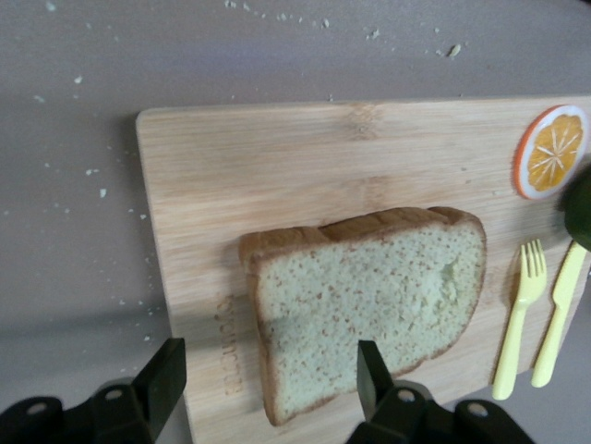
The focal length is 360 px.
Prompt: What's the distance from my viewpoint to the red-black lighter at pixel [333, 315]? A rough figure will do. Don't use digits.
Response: not in the image

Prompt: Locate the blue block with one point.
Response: not in this picture

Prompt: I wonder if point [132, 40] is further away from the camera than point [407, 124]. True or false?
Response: false

